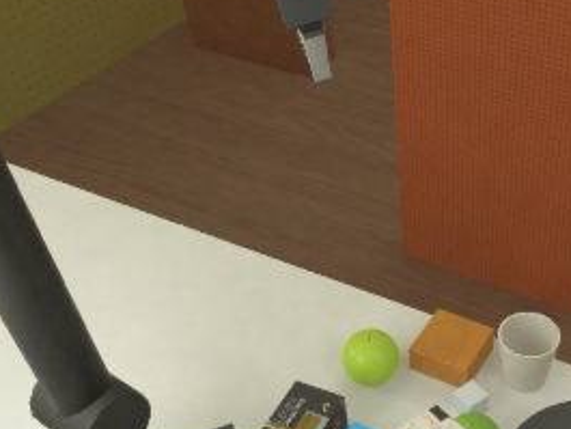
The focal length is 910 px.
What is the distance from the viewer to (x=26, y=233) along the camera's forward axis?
0.76m

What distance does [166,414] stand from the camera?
1.14 m

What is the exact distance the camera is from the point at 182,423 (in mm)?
1125

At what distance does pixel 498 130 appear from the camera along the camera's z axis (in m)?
2.19

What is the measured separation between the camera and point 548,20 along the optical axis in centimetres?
193.9

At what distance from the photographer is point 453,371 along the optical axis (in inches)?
42.96
